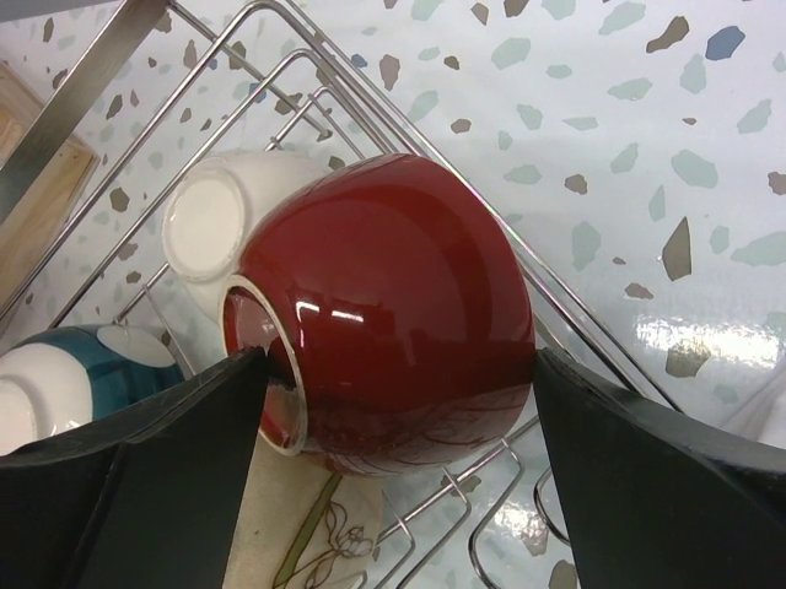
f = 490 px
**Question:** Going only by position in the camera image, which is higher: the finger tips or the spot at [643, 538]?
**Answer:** The finger tips

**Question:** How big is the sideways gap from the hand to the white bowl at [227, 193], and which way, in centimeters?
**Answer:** 7.6 centimeters left

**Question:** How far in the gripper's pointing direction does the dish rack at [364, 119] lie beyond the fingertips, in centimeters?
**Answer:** 16.5 centimeters

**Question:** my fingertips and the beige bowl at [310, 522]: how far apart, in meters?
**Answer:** 0.077 meters

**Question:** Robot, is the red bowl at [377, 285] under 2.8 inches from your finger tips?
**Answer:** Yes

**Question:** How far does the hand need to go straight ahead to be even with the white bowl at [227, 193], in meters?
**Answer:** 0.092 meters

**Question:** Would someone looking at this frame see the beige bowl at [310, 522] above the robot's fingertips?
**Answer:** No

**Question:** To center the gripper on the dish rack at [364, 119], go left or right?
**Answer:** Left

